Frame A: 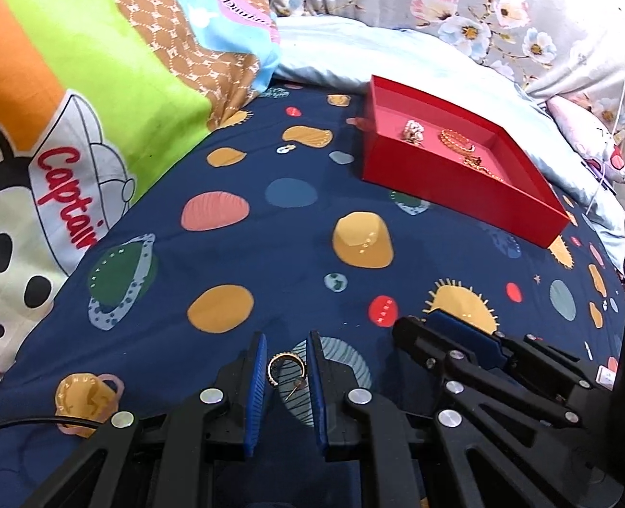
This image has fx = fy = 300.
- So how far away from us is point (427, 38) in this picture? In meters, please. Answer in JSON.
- {"result_m": 0.862}
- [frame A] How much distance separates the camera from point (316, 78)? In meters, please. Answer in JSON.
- {"result_m": 0.396}
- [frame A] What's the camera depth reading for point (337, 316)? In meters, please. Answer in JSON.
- {"result_m": 0.165}
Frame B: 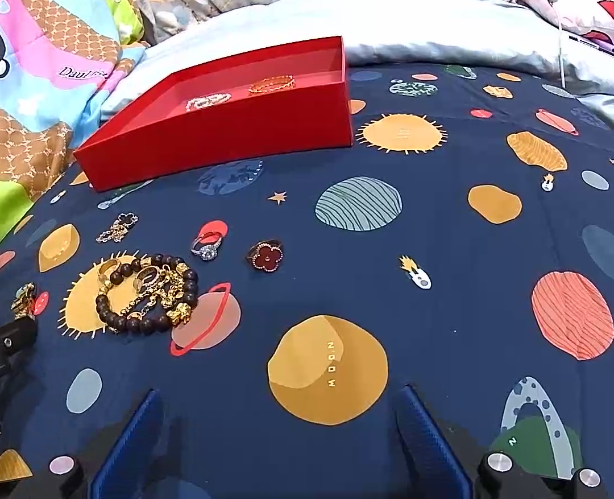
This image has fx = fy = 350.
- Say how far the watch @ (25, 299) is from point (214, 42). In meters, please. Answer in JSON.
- {"result_m": 0.608}
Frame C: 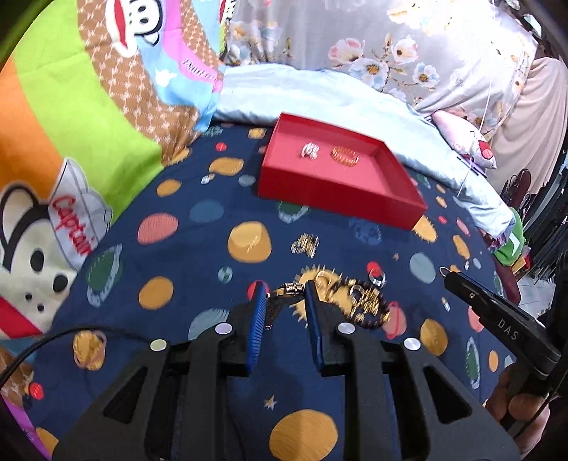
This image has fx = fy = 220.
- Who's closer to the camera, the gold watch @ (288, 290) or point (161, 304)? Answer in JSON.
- {"result": "gold watch @ (288, 290)"}
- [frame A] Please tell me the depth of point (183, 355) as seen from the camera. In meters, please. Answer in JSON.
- {"result_m": 0.129}
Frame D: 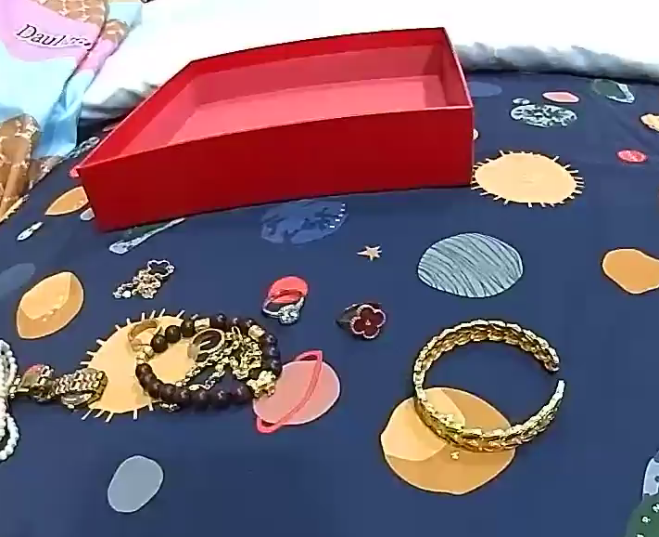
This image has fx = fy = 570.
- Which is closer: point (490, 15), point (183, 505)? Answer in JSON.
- {"result": "point (183, 505)"}
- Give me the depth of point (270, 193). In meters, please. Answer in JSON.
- {"result_m": 0.339}
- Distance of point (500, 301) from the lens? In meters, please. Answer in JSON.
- {"result_m": 0.245}
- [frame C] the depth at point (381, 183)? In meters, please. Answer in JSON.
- {"result_m": 0.382}
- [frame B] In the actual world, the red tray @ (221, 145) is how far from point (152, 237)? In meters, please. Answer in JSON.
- {"result_m": 0.087}
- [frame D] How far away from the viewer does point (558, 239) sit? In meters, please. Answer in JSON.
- {"result_m": 0.277}
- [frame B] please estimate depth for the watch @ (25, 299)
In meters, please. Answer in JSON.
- {"result_m": 0.198}
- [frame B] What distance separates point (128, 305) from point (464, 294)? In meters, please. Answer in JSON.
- {"result_m": 0.170}
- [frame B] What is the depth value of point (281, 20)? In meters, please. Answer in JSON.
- {"result_m": 0.735}
